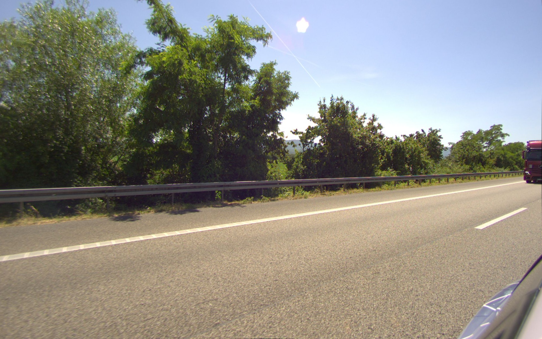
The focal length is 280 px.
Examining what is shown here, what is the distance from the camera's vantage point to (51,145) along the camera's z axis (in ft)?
33.6

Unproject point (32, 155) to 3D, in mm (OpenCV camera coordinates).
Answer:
(-8246, -356, 9838)

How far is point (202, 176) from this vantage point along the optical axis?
12.8 metres

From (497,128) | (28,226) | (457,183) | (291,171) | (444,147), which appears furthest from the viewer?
(497,128)

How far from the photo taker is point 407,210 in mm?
9091

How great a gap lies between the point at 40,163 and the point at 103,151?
5759 mm

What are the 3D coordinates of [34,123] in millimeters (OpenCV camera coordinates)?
(-7973, -1405, 9587)

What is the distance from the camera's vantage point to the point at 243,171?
13.9m

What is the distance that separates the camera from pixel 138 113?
12.1 meters

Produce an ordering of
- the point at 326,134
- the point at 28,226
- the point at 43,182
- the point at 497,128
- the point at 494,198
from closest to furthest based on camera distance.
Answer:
the point at 28,226, the point at 43,182, the point at 494,198, the point at 326,134, the point at 497,128

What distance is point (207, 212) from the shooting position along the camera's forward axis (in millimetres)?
8591

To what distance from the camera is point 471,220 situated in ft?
25.3

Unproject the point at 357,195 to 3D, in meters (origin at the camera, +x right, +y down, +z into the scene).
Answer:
(4.32, 1.36, 13.48)

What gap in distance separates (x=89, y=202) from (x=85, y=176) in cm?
137

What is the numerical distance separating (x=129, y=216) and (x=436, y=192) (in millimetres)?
14784

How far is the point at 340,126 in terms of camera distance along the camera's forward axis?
63.2 ft

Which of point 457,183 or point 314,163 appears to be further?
point 457,183

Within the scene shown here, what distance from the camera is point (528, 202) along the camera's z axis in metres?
11.6

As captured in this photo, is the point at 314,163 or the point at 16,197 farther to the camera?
the point at 314,163

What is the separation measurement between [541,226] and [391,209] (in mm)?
3592

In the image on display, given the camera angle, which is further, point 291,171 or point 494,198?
point 291,171

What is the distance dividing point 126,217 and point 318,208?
587cm

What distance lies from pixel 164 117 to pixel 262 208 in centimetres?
613
